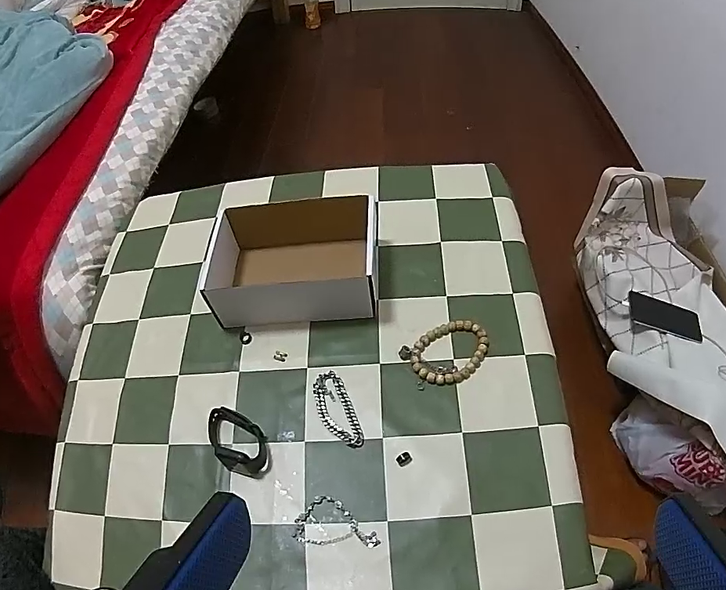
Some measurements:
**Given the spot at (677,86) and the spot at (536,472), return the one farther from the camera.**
the spot at (677,86)

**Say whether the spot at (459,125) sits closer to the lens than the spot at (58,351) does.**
no

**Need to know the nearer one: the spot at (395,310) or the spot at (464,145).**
the spot at (395,310)

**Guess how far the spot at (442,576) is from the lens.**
36.4 centimetres

